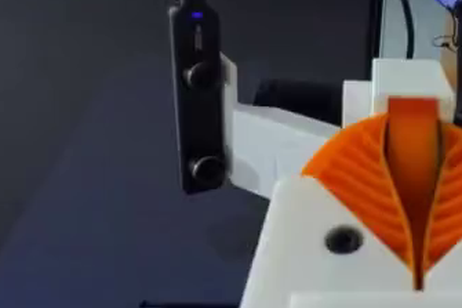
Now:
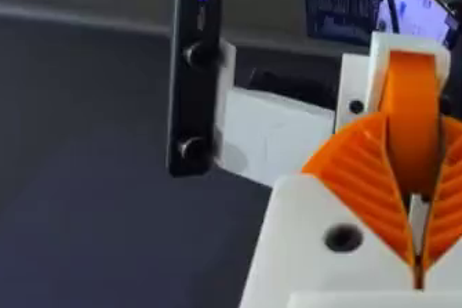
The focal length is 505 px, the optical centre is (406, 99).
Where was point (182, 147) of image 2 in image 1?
[194, 167]
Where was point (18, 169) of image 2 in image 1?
[70, 109]
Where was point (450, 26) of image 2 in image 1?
out of view
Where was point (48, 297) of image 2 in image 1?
[117, 224]
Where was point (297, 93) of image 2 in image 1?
[305, 105]
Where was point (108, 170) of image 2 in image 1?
[151, 106]
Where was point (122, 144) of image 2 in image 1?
[161, 79]
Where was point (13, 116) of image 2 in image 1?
[55, 59]
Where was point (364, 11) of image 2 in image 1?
out of view
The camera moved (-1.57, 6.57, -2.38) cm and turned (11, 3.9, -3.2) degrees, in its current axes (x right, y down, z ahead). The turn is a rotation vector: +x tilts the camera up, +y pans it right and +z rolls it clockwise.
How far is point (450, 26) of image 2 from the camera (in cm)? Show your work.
Match in image 1: out of view, so can't triangulate
Estimated depth ≈ 81.8 cm
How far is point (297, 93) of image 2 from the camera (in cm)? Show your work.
Match in image 1: (305, 105)
Lens distortion: small
Corrected for the turn = (305, 105) rotated by (-11, -3.9, 3.2) degrees = (263, 197)
Parallax in y = 197 - 93 = 104 px
Pixels from centre = 197 - 99 = 98 px
Depth = (focal length × move down - pixels from centre × move ahead) / parallax = (505 × 6.57 - 98 × (-2.38)) / 104 = (3317.85 - (-233.24)) / 104 = 3551.09 / 104 = 34.1 cm
